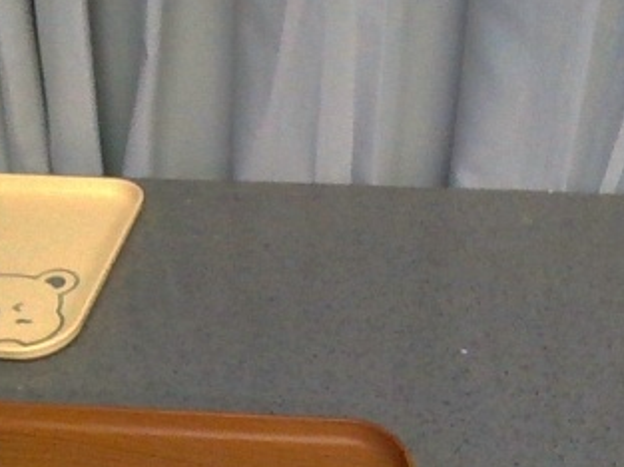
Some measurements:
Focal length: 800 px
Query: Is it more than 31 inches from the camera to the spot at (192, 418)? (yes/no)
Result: no
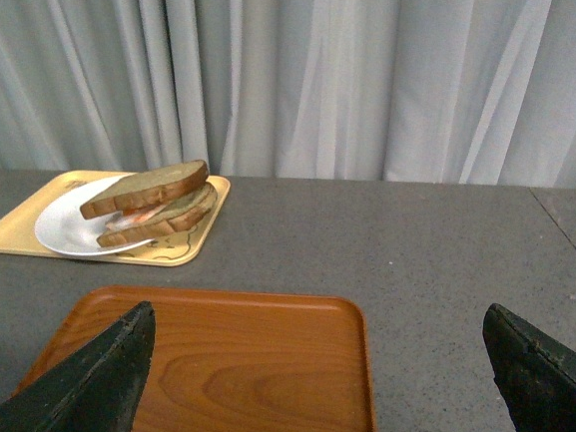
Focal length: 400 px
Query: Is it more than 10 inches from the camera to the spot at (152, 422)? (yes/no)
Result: yes
